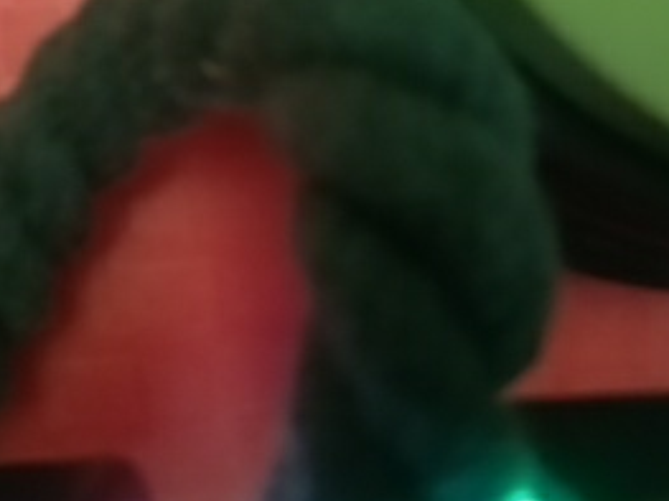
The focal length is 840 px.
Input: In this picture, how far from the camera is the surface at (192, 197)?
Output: Around 7.8 centimetres.
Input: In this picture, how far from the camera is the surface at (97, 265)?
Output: Around 7.8 centimetres.
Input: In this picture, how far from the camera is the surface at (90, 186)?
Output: Around 6.8 centimetres.
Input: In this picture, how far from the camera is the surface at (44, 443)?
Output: Around 7.9 centimetres.
